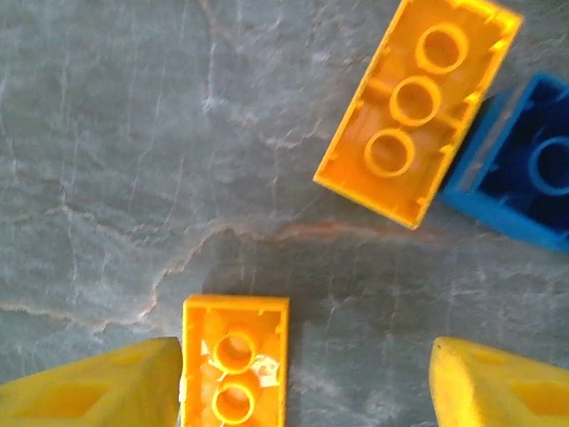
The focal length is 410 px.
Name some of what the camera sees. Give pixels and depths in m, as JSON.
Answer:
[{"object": "yellow-orange lego", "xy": [235, 374], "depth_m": 0.130}, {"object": "blue lego", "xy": [553, 168], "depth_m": 0.095}]

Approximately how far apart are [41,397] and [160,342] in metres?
0.023

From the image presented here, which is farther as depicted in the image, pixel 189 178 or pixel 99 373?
pixel 189 178

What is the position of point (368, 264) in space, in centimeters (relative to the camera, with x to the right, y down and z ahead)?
(2.8, 1.7, 13.5)

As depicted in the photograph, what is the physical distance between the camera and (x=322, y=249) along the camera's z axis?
0.137m

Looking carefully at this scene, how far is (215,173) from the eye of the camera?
0.139 metres

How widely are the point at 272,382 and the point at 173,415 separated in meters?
0.044

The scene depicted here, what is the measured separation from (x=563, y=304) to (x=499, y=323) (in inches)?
0.86

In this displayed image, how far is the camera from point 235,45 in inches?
5.35

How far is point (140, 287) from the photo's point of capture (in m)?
0.143

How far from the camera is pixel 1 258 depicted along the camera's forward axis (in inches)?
5.78

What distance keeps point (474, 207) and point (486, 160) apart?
24 millimetres

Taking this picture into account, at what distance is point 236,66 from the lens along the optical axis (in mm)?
136

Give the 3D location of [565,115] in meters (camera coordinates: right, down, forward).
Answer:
(0.066, -0.023, 0.092)

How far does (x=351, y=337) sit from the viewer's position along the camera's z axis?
0.450 ft

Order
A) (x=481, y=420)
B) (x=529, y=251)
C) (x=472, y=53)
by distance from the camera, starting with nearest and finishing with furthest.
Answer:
(x=481, y=420) < (x=472, y=53) < (x=529, y=251)

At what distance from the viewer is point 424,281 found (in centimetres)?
13.4

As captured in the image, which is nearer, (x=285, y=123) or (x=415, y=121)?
(x=415, y=121)
